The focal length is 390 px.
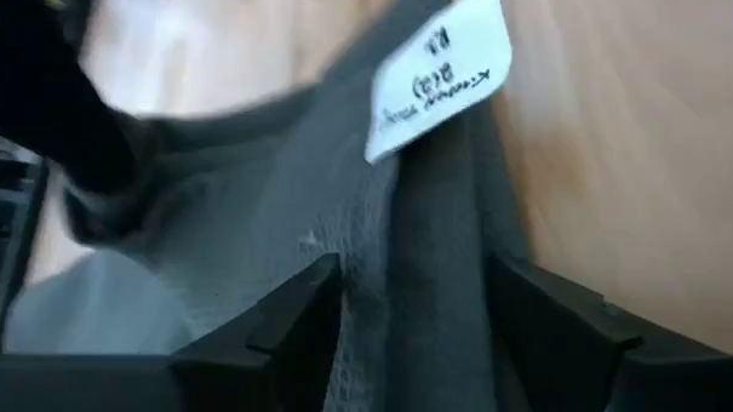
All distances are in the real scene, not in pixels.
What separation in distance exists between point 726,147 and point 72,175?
200mm

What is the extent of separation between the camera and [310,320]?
0.079 meters

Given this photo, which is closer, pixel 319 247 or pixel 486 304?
pixel 486 304

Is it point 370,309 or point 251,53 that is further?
point 251,53

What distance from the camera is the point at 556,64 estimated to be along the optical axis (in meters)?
0.121

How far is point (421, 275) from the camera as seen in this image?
0.377ft

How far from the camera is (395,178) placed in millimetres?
125

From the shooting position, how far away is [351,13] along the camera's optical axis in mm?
194

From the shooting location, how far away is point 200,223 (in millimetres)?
194

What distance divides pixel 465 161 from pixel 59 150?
0.138 m

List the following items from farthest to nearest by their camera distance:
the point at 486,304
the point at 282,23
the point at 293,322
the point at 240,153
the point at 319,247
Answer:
the point at 282,23 > the point at 240,153 > the point at 319,247 > the point at 486,304 > the point at 293,322

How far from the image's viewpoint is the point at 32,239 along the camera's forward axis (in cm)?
50.5

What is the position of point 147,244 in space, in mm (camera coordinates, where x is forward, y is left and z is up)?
(196, 108, -19)

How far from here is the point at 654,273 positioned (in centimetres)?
9.3

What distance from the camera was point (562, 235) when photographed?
0.108 m

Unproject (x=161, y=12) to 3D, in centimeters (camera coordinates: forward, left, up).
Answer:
(39.5, 20.5, 19.4)

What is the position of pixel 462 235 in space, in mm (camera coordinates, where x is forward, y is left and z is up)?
(114, -28, -9)

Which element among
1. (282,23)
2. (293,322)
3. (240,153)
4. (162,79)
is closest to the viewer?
(293,322)

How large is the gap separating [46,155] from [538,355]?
16.2 centimetres

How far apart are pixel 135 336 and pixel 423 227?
22.0 centimetres

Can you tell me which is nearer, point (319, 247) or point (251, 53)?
point (319, 247)

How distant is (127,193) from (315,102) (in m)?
0.087
